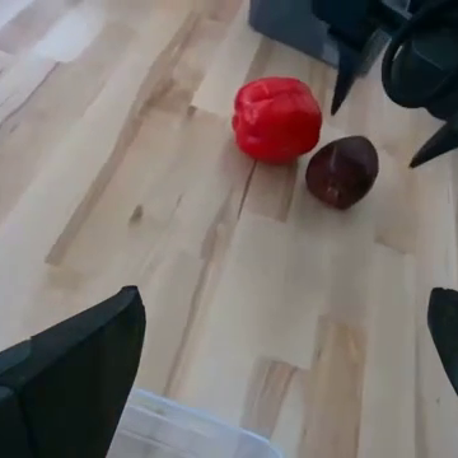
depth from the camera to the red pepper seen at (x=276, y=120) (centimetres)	37.6
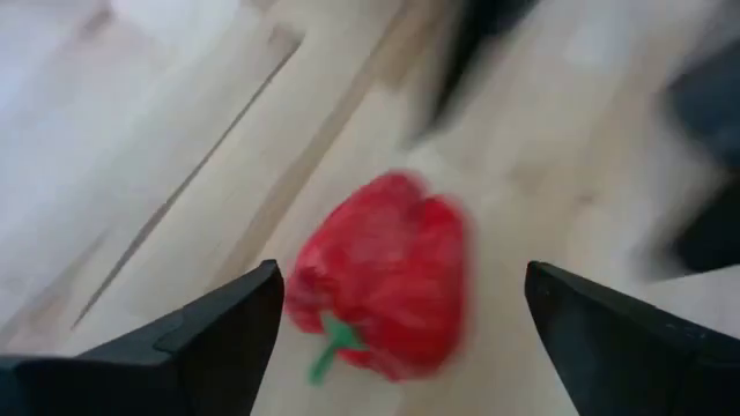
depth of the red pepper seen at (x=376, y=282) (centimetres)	11.4
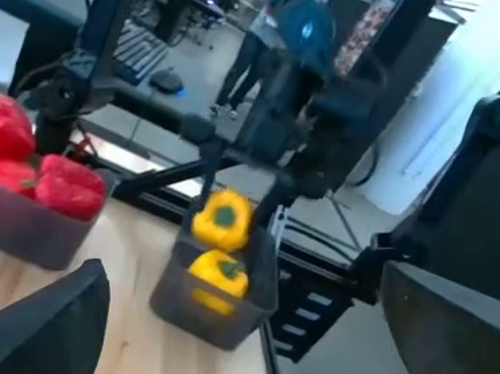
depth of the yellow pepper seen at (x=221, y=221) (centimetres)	55.9
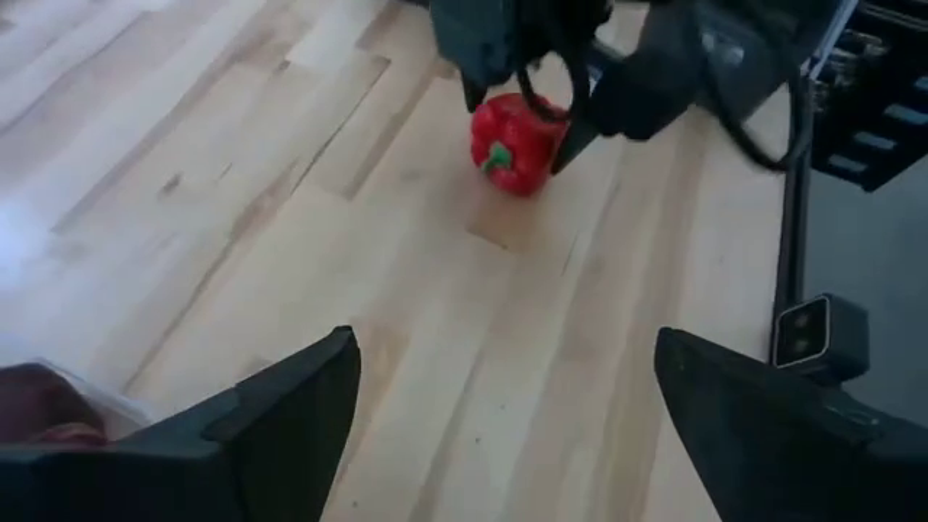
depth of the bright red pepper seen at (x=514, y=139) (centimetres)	32.9
